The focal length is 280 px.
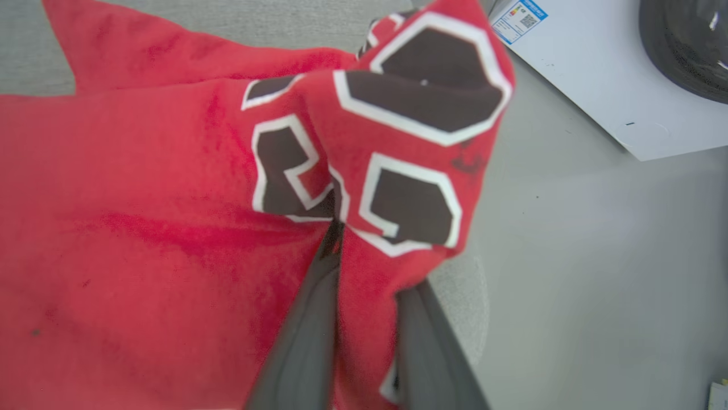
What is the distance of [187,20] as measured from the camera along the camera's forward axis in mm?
153

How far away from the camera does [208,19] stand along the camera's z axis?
0.157 metres

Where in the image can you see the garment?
[142, 228]

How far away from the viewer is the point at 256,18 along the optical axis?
0.547 ft
